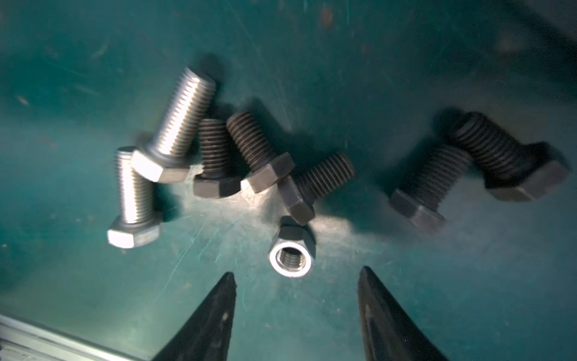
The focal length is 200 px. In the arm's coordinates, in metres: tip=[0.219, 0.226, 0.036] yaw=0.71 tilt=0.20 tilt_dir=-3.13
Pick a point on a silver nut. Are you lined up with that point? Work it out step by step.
Silver nut: pixel (290, 254)
Spot straight below the gripper: (293, 262)
Offset right in the picture ≈ -0.003 m
Offset up in the picture ≈ 0.001 m
Picture right, in the arm's axes = (cos(yaw), sin(yaw)) = (cos(0.71), sin(0.71)) = (0.758, 0.652)
Picture up, in the arm's axes = (-sin(yaw), cos(yaw)) = (-0.652, 0.758)
Move = offset right × picture right + offset up × picture up = -0.003 × (0.758, 0.652) + 0.001 × (-0.652, 0.758) = (-0.003, -0.001) m
Goal = tip + move = (0.219, 0.226) + (-0.003, -0.001) = (0.216, 0.225) m
Length of the move = √((-0.003)² + (-0.001)²) = 0.003 m
Lined up (within 0.02 m)? 0.003 < 0.02, so yes
